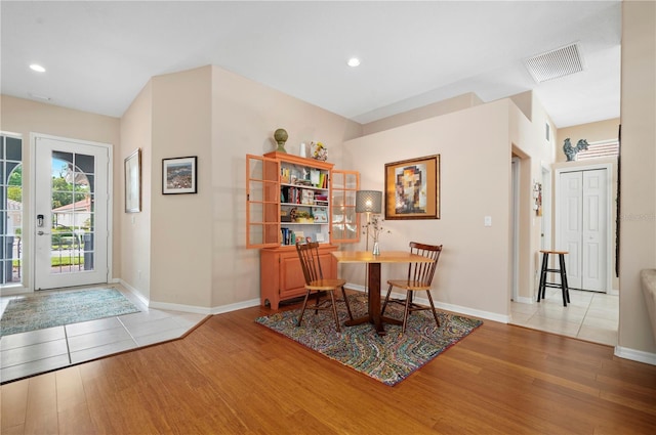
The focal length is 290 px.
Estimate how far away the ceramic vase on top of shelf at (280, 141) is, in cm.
400.8
